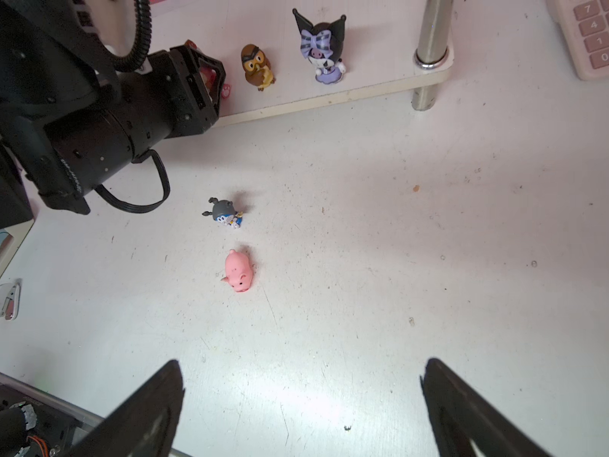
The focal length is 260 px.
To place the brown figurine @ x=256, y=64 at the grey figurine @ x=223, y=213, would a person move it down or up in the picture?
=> Down.
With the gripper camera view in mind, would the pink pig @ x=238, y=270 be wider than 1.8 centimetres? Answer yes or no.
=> Yes.
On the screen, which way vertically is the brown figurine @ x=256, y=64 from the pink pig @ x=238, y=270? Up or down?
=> Up.
